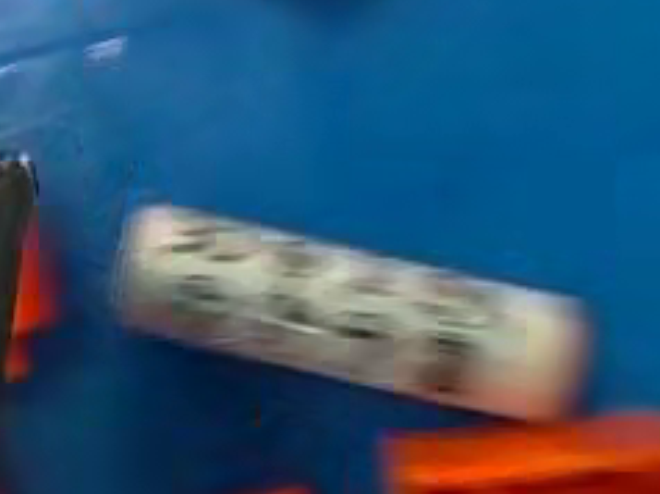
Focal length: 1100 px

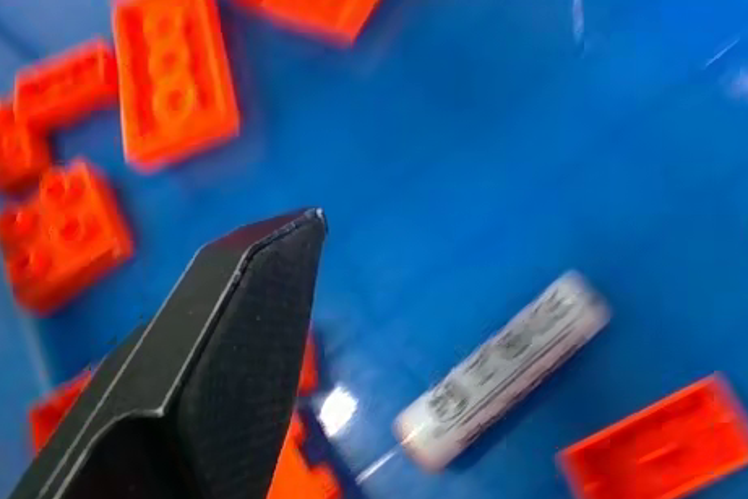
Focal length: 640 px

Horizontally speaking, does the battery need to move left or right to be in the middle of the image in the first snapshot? right
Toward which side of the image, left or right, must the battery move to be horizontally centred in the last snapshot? left
